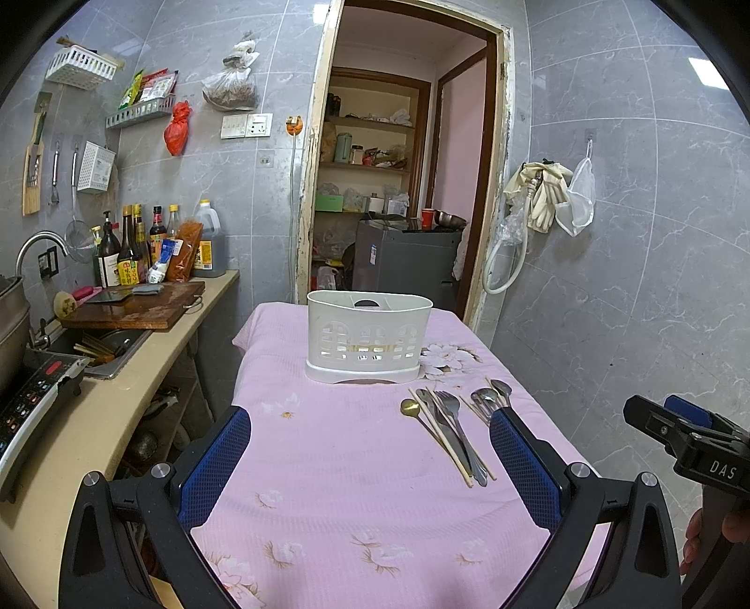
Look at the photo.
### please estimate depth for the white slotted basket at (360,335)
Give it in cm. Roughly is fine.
41 centimeters or so.

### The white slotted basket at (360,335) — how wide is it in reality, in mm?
Maybe 176 millimeters.

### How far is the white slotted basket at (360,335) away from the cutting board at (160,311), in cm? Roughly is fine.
roughly 45 centimeters

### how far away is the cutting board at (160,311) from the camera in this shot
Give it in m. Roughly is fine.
Its depth is about 0.50 meters.

